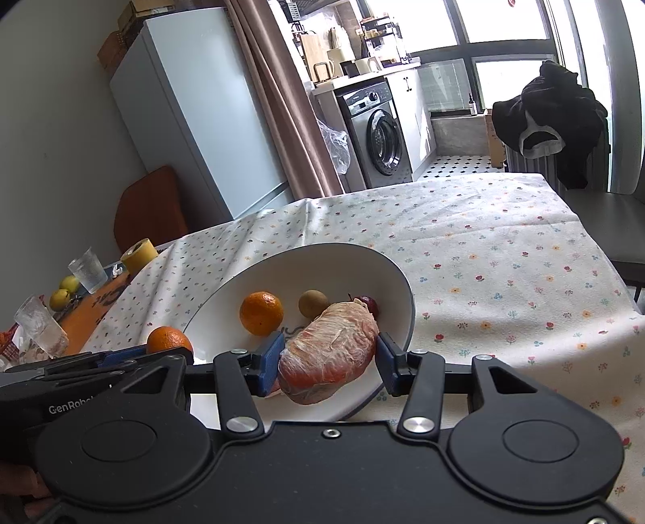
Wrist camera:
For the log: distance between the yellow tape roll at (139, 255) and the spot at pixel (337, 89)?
~132.5 centimeters
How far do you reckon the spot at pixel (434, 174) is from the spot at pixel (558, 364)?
~226.1 centimeters
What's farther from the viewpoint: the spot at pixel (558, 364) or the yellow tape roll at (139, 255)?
the yellow tape roll at (139, 255)
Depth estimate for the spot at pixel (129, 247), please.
~110.0 centimeters
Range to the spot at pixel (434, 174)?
~216.1 centimeters
